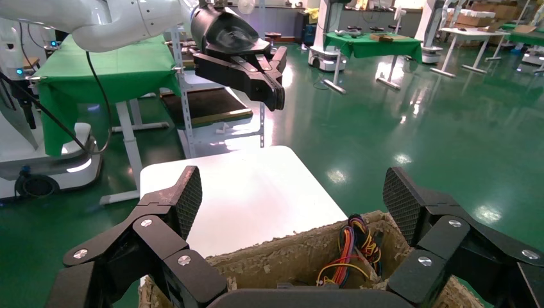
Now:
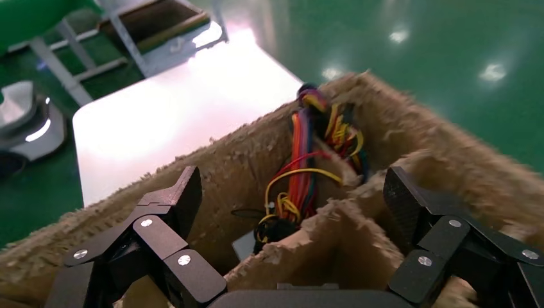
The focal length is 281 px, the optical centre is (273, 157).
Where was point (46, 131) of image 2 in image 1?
[85, 168]
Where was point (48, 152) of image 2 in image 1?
[77, 185]
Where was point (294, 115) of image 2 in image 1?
[346, 230]
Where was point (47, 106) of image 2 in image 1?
[93, 147]
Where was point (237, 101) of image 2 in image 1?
[276, 194]
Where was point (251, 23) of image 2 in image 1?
[281, 122]
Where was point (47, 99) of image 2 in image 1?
[95, 141]
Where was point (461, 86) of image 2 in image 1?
hidden
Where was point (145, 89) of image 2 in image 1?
[202, 164]
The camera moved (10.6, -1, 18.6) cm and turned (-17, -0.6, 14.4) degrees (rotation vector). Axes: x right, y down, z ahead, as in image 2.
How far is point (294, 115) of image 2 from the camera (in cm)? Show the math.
Same point in image 1: (346, 230)
Lens distortion: small
Corrected for the turn = (346, 230) rotated by (17, 0.6, -14.4) degrees = (353, 126)
Shift in x = 353 - 294 = 59 px
Pixels from centre = 353 - 273 = 80 px
Depth = (focal length * move right - pixels from centre * move ahead) / shift = (281 * 10.6 - 80 * 18.6) / 59 = (2978.6 - 1488) / 59 = 1490.6 / 59 = 25.3 cm
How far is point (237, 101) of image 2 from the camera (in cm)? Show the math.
Same point in image 1: (276, 194)
Lens distortion: small
Corrected for the turn = (276, 194) rotated by (17, 0.6, -14.4) degrees = (278, 109)
Shift in x = 278 - 237 = 41 px
Pixels from centre = 278 - 273 = 5 px
Depth = (focal length * move right - pixels from centre * move ahead) / shift = (281 * 10.6 - 5 * 18.6) / 41 = (2978.6 - 93) / 41 = 2885.6 / 41 = 70.4 cm
